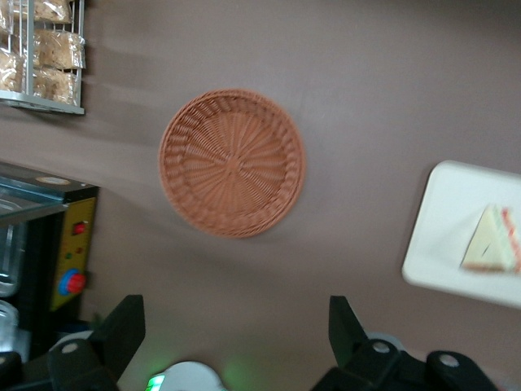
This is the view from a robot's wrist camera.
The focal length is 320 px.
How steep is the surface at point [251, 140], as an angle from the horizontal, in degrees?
2

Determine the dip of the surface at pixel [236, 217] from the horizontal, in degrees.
33

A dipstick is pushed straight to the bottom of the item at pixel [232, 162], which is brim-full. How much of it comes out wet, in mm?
44

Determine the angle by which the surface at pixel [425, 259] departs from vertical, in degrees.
90

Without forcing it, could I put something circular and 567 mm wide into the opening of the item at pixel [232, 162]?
No

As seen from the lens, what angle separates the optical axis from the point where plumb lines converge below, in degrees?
8

